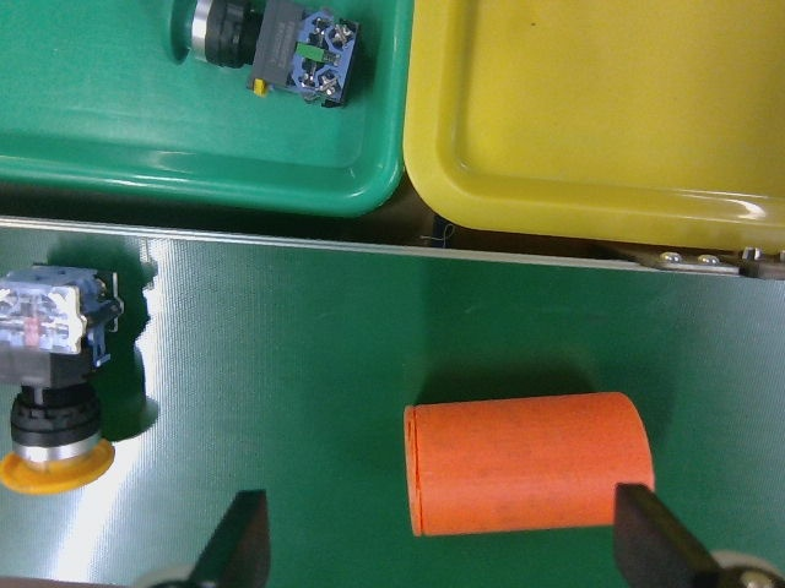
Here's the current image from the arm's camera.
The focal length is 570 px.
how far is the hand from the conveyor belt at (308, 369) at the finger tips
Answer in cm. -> 7.9 cm
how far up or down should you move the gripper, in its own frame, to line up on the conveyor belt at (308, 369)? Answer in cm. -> Up: 2.2 cm
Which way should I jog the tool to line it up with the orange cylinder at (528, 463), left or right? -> Right
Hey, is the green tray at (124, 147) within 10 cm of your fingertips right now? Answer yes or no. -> No
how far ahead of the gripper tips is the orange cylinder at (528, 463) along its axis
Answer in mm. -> 29 mm
